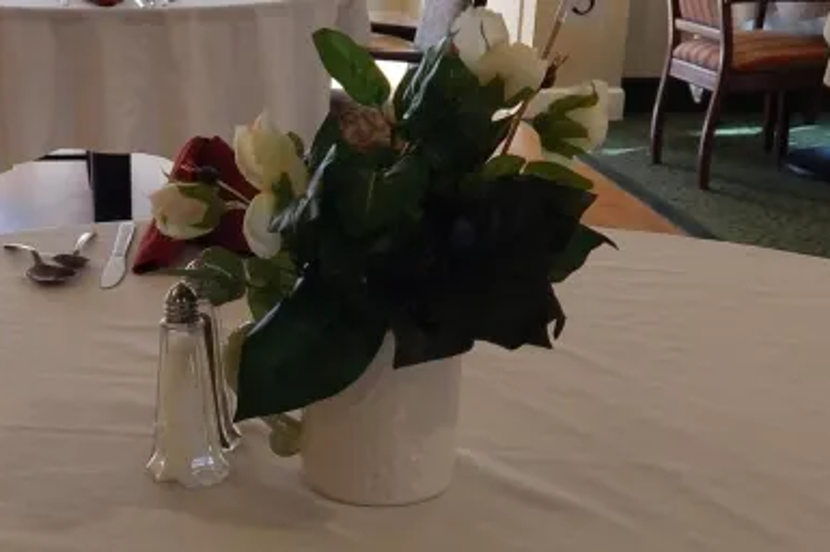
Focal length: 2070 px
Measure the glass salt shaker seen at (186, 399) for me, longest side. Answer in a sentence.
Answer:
At full length, the glass salt shaker seen at (186, 399) measures close to 4.3 in.
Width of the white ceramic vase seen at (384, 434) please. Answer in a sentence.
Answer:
The white ceramic vase seen at (384, 434) measures 2.9 in across.
